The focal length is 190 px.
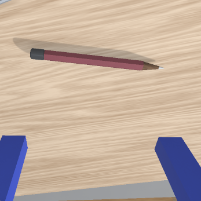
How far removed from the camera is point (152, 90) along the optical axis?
22.5 centimetres

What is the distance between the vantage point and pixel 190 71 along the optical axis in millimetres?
216

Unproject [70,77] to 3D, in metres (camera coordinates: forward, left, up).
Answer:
(0.204, 0.033, 0.025)

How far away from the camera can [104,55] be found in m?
0.20

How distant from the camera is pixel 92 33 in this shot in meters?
0.18

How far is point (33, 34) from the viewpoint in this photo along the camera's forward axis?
0.17 m

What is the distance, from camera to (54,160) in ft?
0.92

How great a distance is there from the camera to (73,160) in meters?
0.28

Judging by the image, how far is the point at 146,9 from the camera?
0.572 ft

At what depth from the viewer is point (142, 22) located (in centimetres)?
18.1

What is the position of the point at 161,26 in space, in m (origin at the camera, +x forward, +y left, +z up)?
(0.185, -0.055, 0.069)
